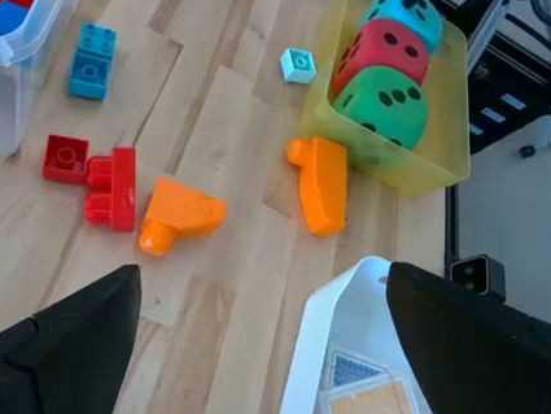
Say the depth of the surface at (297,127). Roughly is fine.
About 48 centimeters.

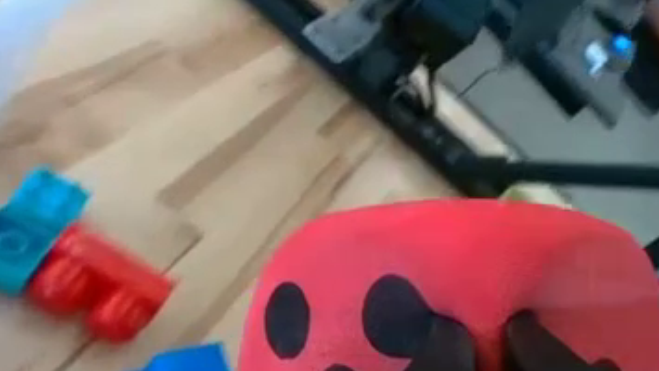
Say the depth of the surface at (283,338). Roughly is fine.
About 13 centimeters.

